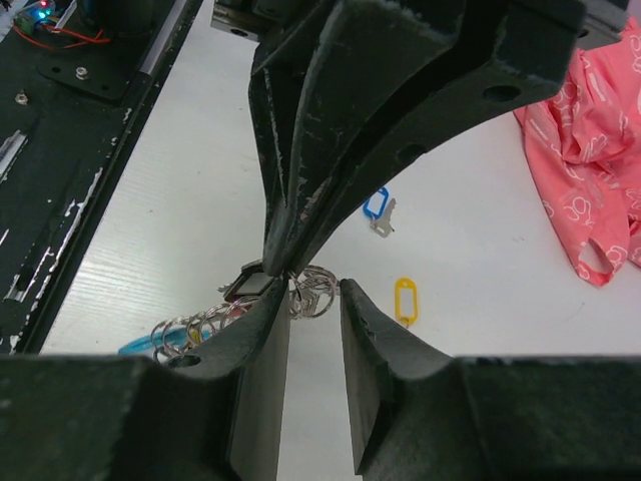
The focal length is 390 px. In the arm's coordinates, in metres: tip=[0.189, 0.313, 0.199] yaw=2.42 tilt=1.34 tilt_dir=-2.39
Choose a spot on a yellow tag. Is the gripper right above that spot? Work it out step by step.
Yellow tag: pixel (404, 299)
Where the gripper would land: (222, 356)
Gap right in the picture ≈ 0.173 m
Gap up in the picture ≈ 0.064 m
Picture right, in the arm's axes = (cos(yaw), sin(yaw)) = (cos(2.42), sin(2.42)) = (-0.751, 0.661)
Picture up, in the arm's axes = (-sin(yaw), cos(yaw)) = (-0.661, -0.751)
Move = gap right × picture right + gap up × picture up = 0.173 × (-0.751, 0.661) + 0.064 × (-0.661, -0.751) = (-0.172, 0.066) m
New position = tip + move = (0.189, 0.313) + (-0.172, 0.066) = (0.017, 0.379) m
Length of the move = √((-0.172)² + 0.066²) = 0.184 m
Lined up (within 0.02 m)? 0.184 ≥ 0.02, so no
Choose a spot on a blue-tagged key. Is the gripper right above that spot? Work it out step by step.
Blue-tagged key: pixel (379, 206)
Where the gripper would land: (222, 356)
Gap right in the picture ≈ 0.151 m
Gap up in the picture ≈ 0.165 m
Picture right, in the arm's axes = (cos(yaw), sin(yaw)) = (cos(2.42), sin(2.42)) = (-0.751, 0.661)
Picture up, in the arm's axes = (-sin(yaw), cos(yaw)) = (-0.661, -0.751)
Move = gap right × picture right + gap up × picture up = 0.151 × (-0.751, 0.661) + 0.165 × (-0.661, -0.751) = (-0.222, -0.024) m
New position = tip + move = (0.189, 0.313) + (-0.222, -0.024) = (-0.033, 0.289) m
Length of the move = √((-0.222)² + (-0.024)²) = 0.223 m
Lined up (within 0.02 m)? 0.223 ≥ 0.02, so no
